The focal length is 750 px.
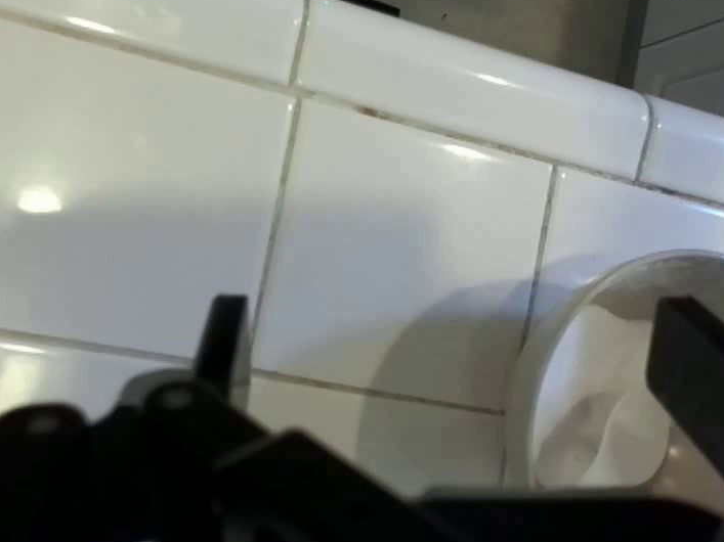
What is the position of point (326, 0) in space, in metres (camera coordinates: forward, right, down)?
(0.276, -0.014, -0.101)

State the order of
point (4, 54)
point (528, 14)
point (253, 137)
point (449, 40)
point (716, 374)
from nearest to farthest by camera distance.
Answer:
point (716, 374) < point (4, 54) < point (253, 137) < point (449, 40) < point (528, 14)

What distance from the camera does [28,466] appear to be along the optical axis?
0.10 m

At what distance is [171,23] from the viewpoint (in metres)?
0.26

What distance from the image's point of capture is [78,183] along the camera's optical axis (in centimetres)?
24.9

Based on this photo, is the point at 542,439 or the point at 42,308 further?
the point at 542,439

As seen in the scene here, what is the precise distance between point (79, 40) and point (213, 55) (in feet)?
0.15

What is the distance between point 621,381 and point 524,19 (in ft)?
3.80

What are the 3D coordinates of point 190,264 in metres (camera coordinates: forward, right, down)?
(0.263, -0.061, -0.002)

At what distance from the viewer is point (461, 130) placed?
29.6cm

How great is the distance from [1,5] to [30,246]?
3.16 inches

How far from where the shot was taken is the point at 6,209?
241 mm

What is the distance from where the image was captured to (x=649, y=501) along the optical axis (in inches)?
3.94

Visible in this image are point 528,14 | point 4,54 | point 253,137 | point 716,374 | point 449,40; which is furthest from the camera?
point 528,14

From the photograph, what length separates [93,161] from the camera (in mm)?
250

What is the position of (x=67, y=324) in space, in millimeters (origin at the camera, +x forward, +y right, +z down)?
(251, -100, 18)

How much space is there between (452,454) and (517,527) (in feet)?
0.70

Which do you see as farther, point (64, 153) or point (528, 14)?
point (528, 14)

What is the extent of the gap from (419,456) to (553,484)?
51mm

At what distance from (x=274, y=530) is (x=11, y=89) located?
0.20 m

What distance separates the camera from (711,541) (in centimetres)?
8.9

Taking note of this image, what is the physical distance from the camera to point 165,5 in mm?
254

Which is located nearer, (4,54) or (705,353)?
(705,353)
